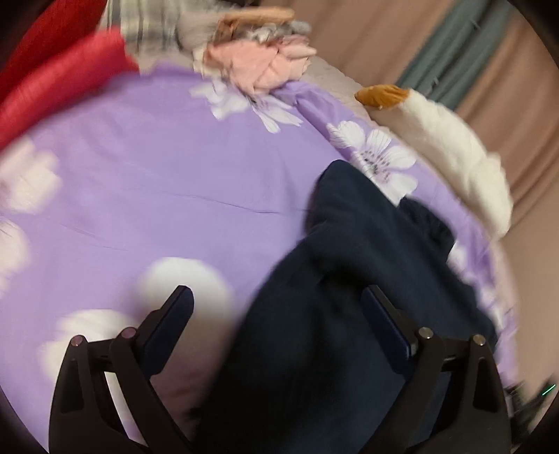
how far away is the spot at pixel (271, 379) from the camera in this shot 4.2 in.
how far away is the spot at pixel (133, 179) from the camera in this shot 6.3 in.
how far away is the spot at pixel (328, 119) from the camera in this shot 15.9 in.
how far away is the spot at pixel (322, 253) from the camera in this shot 5.8 in.
